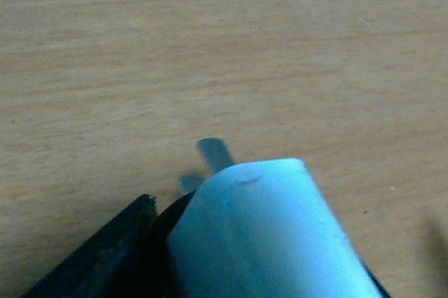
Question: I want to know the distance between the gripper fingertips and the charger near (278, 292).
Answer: 33 mm from the fingertips.

